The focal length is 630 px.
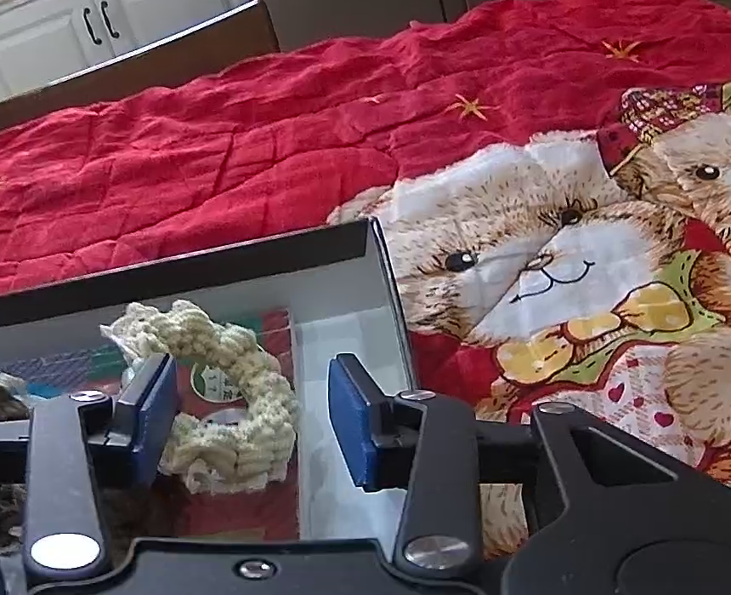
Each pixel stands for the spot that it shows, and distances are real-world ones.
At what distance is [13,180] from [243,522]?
35.6 cm

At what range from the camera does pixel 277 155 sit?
0.367 meters

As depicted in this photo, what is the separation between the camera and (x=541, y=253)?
0.825 feet

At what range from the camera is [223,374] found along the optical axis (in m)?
0.202

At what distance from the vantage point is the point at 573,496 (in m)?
0.070

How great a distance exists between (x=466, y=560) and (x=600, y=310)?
0.178m

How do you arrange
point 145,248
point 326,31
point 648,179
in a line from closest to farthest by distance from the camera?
point 648,179, point 145,248, point 326,31

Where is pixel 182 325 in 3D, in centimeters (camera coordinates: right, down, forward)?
(-5.8, 1.0, 19.7)

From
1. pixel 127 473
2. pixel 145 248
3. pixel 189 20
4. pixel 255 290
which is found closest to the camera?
pixel 127 473

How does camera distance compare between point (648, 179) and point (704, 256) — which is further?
point (648, 179)

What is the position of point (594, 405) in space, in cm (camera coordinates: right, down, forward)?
(7.3, 3.5, 19.0)

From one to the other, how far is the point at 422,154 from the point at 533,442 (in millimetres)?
256

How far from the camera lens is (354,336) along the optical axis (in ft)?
0.745

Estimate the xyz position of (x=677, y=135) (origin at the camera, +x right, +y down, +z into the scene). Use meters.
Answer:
(0.160, -0.074, 0.286)

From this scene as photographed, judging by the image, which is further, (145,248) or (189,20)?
(189,20)

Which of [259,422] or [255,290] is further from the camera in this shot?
[255,290]

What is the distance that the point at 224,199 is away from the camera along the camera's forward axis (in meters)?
0.330

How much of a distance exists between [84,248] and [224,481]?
209 mm

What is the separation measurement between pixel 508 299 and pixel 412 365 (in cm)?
7.6

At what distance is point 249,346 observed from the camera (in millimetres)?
204

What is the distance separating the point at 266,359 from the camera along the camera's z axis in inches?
7.94

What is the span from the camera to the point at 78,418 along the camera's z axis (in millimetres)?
84

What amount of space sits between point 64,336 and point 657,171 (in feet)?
0.894
